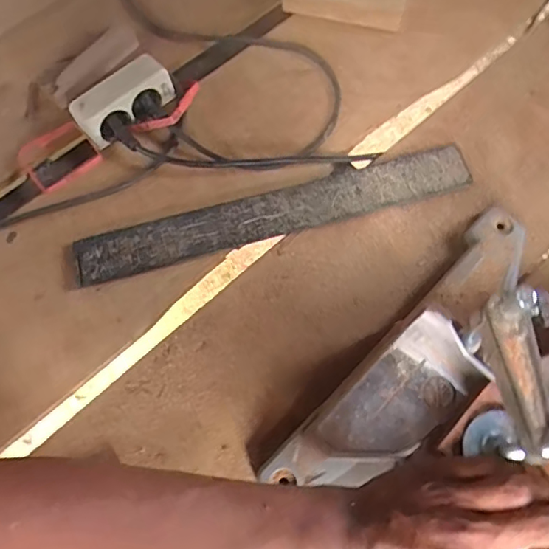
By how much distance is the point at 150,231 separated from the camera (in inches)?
21.21

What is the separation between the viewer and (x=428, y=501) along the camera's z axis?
341mm

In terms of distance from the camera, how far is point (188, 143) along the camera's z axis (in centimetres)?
58.3

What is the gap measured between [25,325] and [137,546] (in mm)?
305

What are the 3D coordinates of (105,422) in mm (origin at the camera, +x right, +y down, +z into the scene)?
(-151, 133, 484)

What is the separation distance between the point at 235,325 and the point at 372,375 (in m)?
0.15

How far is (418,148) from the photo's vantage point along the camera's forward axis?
57.1 centimetres

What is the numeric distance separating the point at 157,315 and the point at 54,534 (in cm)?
27.9

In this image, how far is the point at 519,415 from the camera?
307 mm

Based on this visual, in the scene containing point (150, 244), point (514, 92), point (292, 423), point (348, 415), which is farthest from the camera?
point (514, 92)

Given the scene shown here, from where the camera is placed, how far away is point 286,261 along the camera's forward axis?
0.54 meters

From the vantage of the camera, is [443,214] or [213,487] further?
[443,214]

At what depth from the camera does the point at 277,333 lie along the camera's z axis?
509 millimetres

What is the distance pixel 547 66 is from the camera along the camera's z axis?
61.8cm

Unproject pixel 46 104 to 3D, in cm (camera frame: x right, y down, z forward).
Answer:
(-25.7, -19.2, 60.7)

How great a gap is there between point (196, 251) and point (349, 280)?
0.507ft

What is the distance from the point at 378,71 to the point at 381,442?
0.42m

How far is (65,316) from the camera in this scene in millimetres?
520

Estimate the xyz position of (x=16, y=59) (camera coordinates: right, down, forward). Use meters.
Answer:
(-0.313, -0.261, 0.653)

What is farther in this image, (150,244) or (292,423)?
(150,244)

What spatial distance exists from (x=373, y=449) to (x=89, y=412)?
258mm

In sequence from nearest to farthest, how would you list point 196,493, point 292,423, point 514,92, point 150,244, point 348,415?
point 196,493 < point 348,415 < point 292,423 < point 150,244 < point 514,92

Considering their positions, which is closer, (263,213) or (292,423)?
(292,423)
